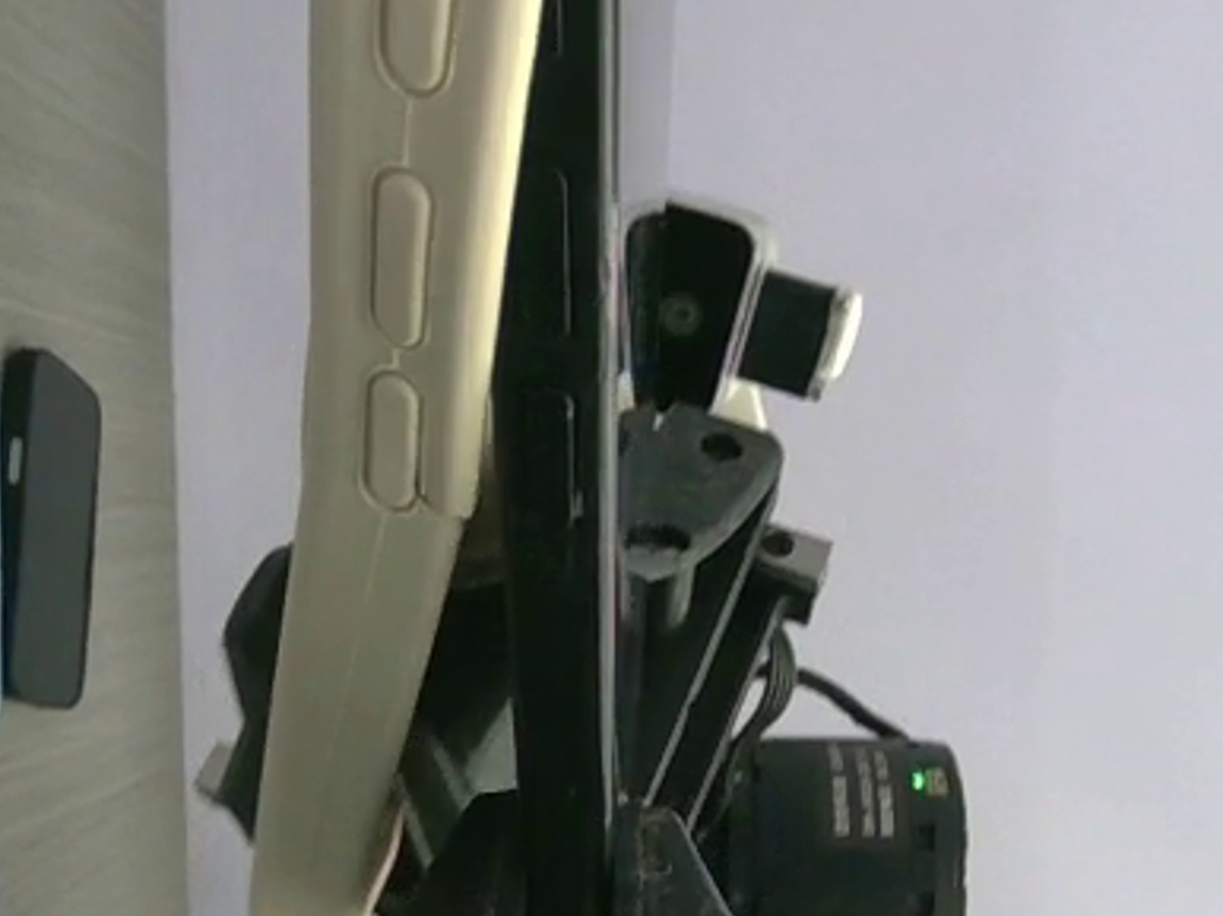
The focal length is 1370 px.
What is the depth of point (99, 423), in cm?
64.4
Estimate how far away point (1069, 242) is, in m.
0.773
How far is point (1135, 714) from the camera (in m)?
0.798
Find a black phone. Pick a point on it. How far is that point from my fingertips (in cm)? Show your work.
Where the fingertips would meet: pixel (554, 819), depth ≈ 14.9 cm
Black phone: pixel (45, 391), depth ≈ 58.7 cm
Ahead = object depth - fingertip depth = 58.7 - 14.9 = 43.8 cm
Right of the fingertips ≈ -22.8 cm
Down from the fingertips ≈ -13.0 cm
Distance = √(ahead² + right² + down²) = √(43.8² + (-22.8)² + (-13.0)²) = 51.1 cm
